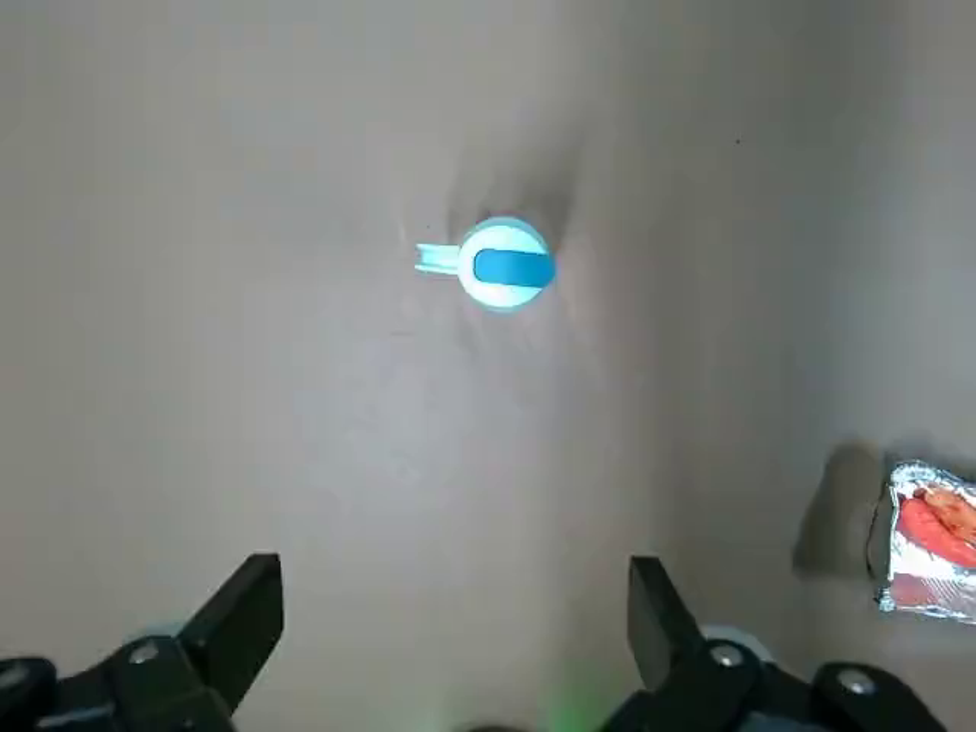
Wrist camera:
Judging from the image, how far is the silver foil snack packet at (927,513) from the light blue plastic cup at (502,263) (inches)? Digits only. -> 21.1
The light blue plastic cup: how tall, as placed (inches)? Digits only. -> 7.6
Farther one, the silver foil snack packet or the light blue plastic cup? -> silver foil snack packet
